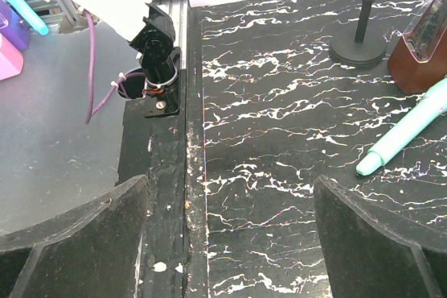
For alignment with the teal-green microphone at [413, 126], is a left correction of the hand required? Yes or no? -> no
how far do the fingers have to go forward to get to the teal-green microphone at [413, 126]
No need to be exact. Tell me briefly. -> 25 cm along the approach axis.
